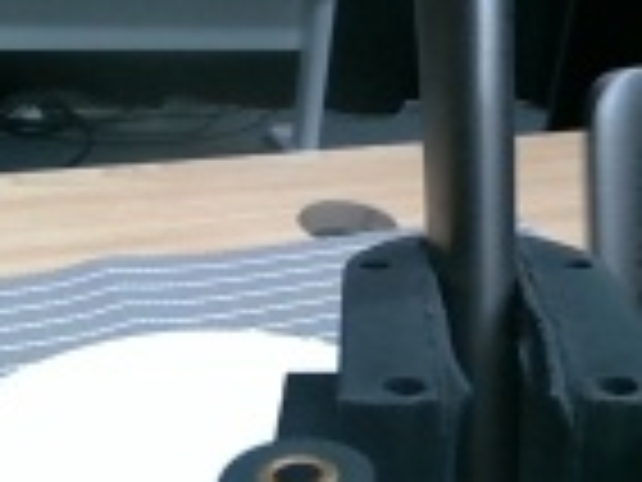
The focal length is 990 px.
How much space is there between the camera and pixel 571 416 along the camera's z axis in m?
0.076

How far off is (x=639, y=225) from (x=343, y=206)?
15.78 inches

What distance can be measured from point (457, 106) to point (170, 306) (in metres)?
0.322

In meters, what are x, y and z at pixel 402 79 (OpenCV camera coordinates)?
(0.205, -0.394, 2.431)

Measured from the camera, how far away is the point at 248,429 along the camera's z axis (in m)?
0.336

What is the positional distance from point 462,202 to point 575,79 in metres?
1.442

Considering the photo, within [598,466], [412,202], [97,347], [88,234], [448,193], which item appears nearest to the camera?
[598,466]

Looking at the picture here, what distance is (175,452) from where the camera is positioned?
323 millimetres

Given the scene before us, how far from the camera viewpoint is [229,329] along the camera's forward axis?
39.5 centimetres

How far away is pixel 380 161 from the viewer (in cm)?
56.4

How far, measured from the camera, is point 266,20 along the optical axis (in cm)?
190.9

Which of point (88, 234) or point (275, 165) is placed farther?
point (275, 165)

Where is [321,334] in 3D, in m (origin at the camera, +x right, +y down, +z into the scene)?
(0.001, 0.038, 0.400)

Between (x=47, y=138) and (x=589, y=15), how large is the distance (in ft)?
3.571

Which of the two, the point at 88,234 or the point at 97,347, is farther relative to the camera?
the point at 88,234

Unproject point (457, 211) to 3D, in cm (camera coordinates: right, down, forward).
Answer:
(1.4, -0.3, 9.7)

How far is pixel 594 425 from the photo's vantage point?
0.075 m

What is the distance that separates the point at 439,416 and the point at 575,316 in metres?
0.019

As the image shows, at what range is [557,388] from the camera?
80 millimetres

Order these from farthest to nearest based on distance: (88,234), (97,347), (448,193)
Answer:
(88,234) > (97,347) > (448,193)

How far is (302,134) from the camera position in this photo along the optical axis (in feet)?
6.602

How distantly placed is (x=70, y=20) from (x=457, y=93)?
1.773 m
